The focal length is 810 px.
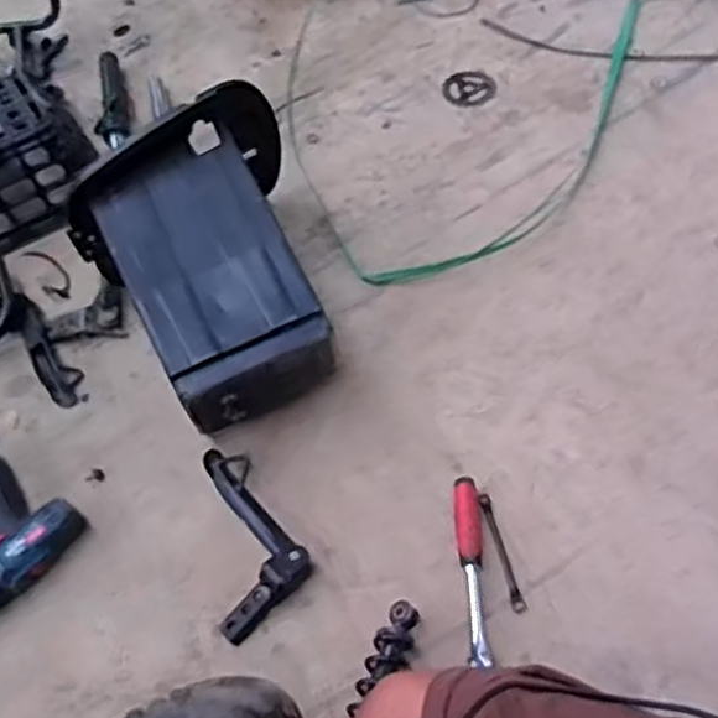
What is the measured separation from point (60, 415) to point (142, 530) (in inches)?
8.37

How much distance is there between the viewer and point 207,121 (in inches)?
39.62

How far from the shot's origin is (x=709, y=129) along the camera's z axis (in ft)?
3.896

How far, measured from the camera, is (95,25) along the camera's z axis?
150.8 cm

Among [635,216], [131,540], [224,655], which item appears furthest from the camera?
[635,216]

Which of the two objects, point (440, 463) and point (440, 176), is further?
point (440, 176)

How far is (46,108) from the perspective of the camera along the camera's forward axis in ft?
3.959

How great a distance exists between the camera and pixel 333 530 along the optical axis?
3.032ft

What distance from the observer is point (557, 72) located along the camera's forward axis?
1.306 meters

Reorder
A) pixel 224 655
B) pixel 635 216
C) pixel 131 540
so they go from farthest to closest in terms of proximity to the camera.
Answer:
pixel 635 216 → pixel 131 540 → pixel 224 655

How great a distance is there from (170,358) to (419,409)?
294 millimetres

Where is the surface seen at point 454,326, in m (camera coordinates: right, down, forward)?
(0.126, -0.042, 1.051)

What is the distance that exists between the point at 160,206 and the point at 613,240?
597mm

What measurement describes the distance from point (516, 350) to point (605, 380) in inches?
4.60

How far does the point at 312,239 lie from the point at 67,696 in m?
0.646

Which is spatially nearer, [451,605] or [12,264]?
[451,605]

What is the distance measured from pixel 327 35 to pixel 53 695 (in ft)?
3.601

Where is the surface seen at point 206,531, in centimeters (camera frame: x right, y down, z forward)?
(-17.5, 20.0, 94.1)

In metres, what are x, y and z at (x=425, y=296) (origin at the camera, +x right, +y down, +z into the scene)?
(0.090, -0.082, 1.081)

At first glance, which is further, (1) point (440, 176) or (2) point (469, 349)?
(1) point (440, 176)

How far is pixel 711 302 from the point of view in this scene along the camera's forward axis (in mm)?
1027

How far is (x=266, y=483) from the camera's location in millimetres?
966

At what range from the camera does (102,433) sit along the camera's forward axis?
103.8 centimetres
